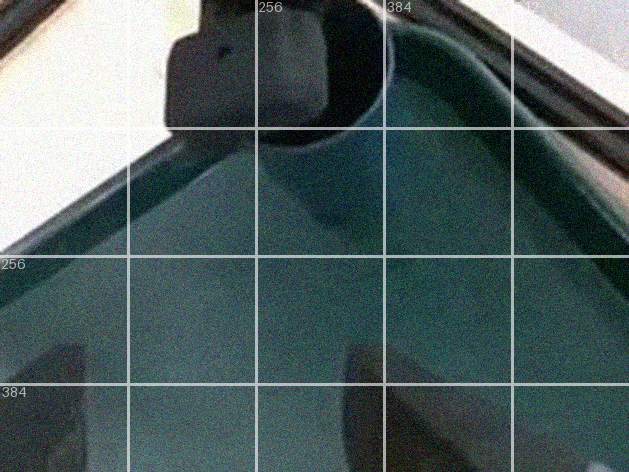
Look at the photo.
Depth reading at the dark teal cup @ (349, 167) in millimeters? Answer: 536
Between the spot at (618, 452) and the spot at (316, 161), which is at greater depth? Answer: spot at (316, 161)
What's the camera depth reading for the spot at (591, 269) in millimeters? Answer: 495
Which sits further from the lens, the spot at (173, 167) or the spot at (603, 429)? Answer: spot at (173, 167)
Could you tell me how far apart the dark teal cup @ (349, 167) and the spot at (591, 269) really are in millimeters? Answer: 131
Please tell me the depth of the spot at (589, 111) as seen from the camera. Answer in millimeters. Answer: 516
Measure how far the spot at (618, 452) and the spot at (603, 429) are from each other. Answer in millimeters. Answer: 12
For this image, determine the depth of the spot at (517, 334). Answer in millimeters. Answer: 487
